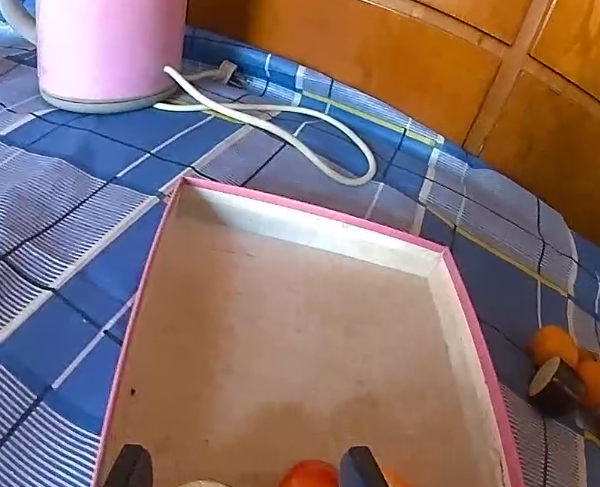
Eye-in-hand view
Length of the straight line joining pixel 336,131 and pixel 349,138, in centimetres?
About 1.7 centimetres, straight-line.
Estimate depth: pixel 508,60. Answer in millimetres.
It's about 462 millimetres away.
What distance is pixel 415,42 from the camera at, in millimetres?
The depth is 479 millimetres.
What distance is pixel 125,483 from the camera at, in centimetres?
Pixel 125,483 sits about 8.7 centimetres away.
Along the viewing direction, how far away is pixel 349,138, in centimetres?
Approximately 46.4 centimetres.
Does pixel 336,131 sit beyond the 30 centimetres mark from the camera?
Yes.
